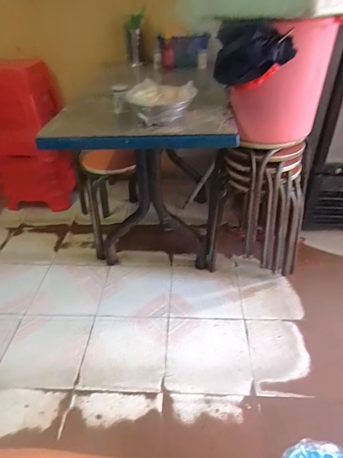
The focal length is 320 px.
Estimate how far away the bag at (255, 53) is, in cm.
85.9
